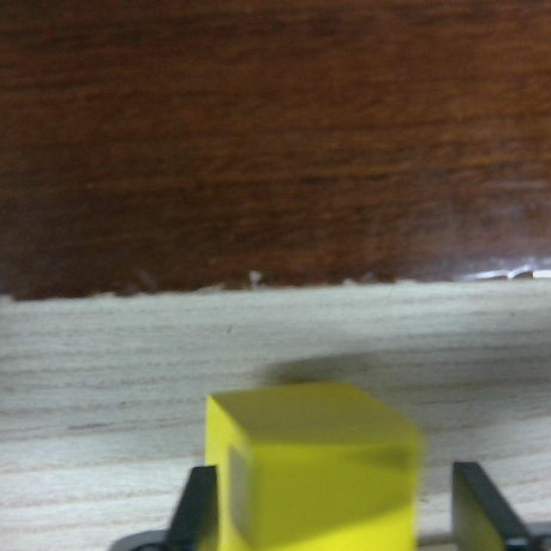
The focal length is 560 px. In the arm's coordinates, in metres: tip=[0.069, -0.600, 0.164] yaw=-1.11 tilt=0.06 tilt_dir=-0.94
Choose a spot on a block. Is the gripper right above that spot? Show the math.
Block: pixel (317, 462)
Where the gripper would land: (333, 489)
Gap right in the picture ≈ -0.007 m
Gap up in the picture ≈ 0.019 m
Picture right, in the arm's axes = (cos(yaw), sin(yaw)) = (cos(-1.11), sin(-1.11)) = (0.445, -0.896)
Picture up, in the arm's axes = (-sin(yaw), cos(yaw)) = (0.896, 0.445)
Move = gap right × picture right + gap up × picture up = -0.007 × (0.445, -0.896) + 0.019 × (0.896, 0.445) = (0.014, 0.015) m
New position = tip + move = (0.069, -0.600) + (0.014, 0.015) = (0.083, -0.585) m
Length of the move = √(0.014² + 0.015²) = 0.021 m
Lined up (within 0.02 m)? 0.021 ≥ 0.02, so no
